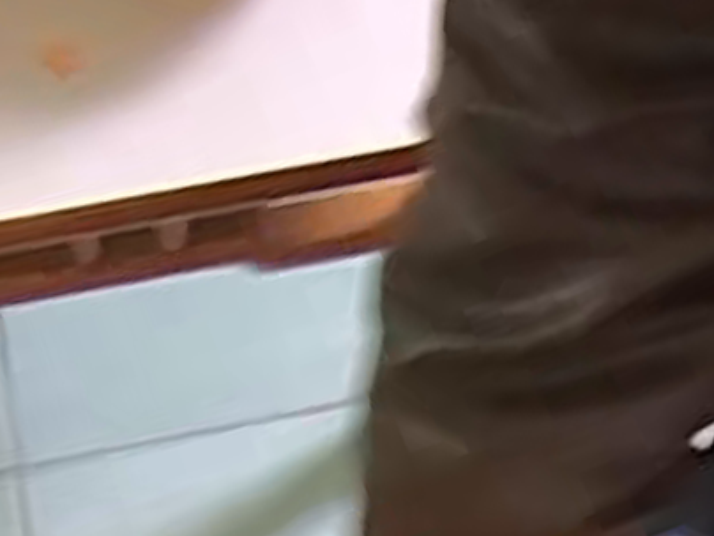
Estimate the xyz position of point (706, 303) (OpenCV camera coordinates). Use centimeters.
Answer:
(9.4, 0.9, 38.9)

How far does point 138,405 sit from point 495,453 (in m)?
0.81

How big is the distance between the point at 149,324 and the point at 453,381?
0.77m

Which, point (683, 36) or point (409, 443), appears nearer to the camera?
point (683, 36)

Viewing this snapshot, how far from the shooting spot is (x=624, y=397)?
393mm

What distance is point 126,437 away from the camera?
1180 millimetres

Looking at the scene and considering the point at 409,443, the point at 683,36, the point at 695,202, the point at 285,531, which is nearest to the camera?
the point at 683,36

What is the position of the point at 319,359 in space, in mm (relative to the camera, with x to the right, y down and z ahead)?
(-32, 76, 1168)

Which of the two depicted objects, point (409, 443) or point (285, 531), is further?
point (285, 531)

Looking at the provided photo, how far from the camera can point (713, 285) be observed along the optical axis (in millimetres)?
388

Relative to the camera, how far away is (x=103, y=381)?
3.806ft

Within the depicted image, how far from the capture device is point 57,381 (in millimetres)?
1152

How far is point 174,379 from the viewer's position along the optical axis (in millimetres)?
1172

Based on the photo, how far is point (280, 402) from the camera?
3.878 ft

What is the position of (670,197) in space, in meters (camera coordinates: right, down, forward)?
(0.078, -0.018, 0.358)

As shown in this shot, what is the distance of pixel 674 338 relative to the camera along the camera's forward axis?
15.43 inches

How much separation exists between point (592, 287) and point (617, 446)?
0.163 feet

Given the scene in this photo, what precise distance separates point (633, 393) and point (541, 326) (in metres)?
0.04

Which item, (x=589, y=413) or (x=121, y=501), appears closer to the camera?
(x=589, y=413)

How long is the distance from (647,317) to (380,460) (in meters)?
0.09

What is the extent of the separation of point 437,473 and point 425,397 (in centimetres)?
2.3

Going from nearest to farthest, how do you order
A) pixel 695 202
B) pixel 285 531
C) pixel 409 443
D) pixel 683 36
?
pixel 683 36 → pixel 695 202 → pixel 409 443 → pixel 285 531

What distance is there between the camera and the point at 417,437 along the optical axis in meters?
0.41
